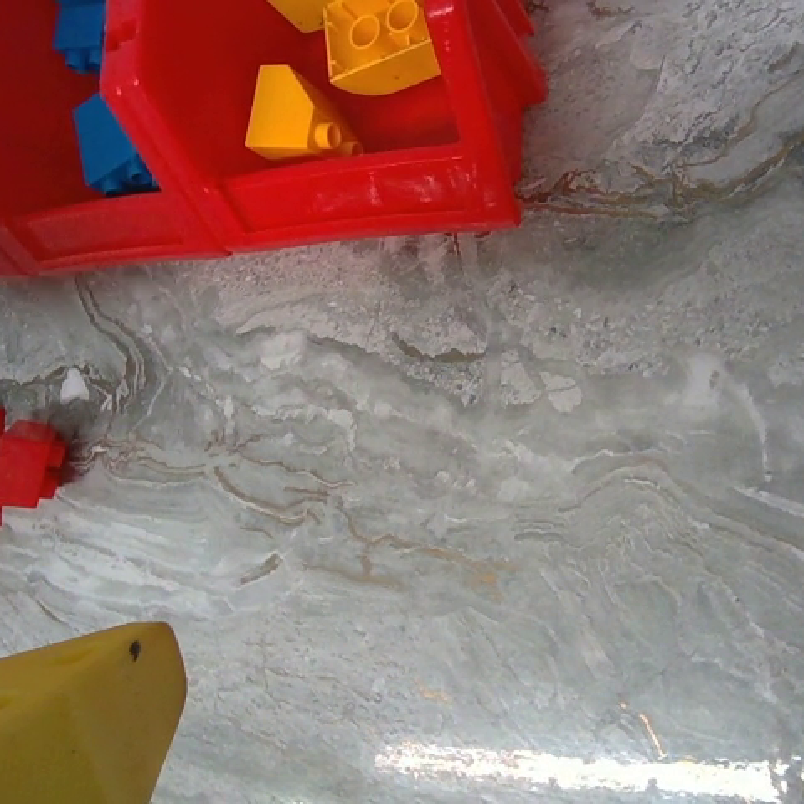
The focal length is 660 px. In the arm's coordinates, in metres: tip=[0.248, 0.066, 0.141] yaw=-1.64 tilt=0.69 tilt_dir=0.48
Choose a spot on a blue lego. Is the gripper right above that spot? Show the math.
Blue lego: at (113, 163)
Spot straight below the gripper: (661, 559)
Gap right in the image ≈ -0.212 m
Gap up in the image ≈ 0.165 m
Image right, in the arm's axes = (cos(yaw), sin(yaw)) = (cos(-1.64), sin(-1.64)) = (-0.069, -0.998)
Image up, in the arm's axes = (-sin(yaw), cos(yaw)) = (0.998, -0.069)
Move = gap right × image right + gap up × image up = -0.212 × (-0.069, -0.998) + 0.165 × (0.998, -0.069) = (0.179, 0.200) m
New position = tip + move = (0.248, 0.066) + (0.179, 0.200) = (0.427, 0.266) m
Distance to move = √(0.179² + 0.200²) = 0.268 m
Lined up (within 0.02 m)? 0.268 ≥ 0.02, so no
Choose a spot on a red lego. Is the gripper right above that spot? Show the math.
Red lego: at (30, 456)
Spot straight below the gripper: (661, 559)
Gap right in the image ≈ -0.281 m
Gap up in the image ≈ 0.044 m
Image right, in the arm's axes = (cos(yaw), sin(yaw)) = (cos(-1.64), sin(-1.64)) = (-0.069, -0.998)
Image up, in the arm's axes = (-sin(yaw), cos(yaw)) = (0.998, -0.069)
Move = gap right × image right + gap up × image up = -0.281 × (-0.069, -0.998) + 0.044 × (0.998, -0.069) = (0.063, 0.277) m
New position = tip + move = (0.248, 0.066) + (0.063, 0.277) = (0.311, 0.343) m
Distance to move = √(0.063² + 0.277²) = 0.284 m
Lined up (within 0.02 m)? 0.284 ≥ 0.02, so no
